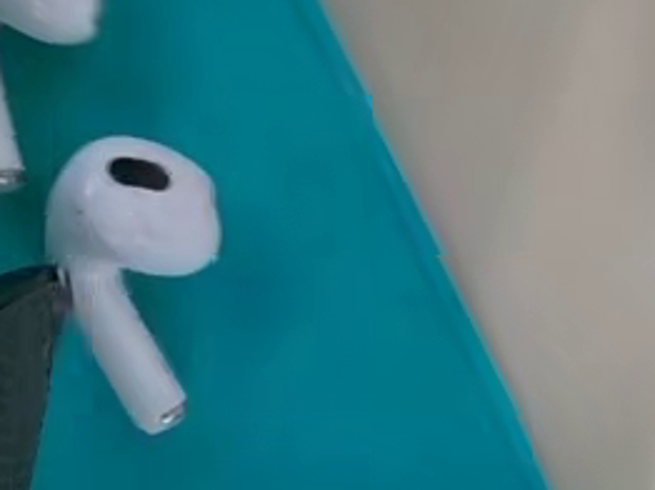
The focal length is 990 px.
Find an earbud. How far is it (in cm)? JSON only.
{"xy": [131, 208], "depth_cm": 14.3}
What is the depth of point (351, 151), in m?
0.178
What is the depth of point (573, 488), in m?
0.184
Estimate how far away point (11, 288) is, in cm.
9.0
